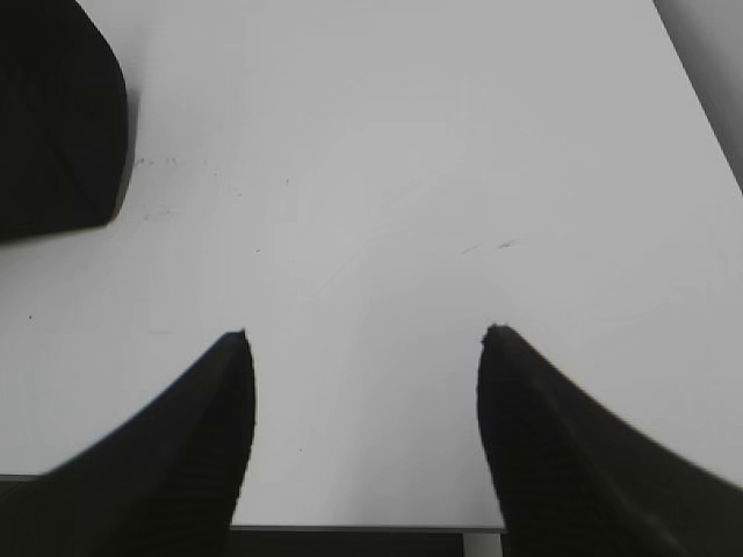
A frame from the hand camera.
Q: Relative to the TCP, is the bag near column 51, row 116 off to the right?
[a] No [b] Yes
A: [a]
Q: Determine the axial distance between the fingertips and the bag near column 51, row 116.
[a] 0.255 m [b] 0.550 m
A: [a]
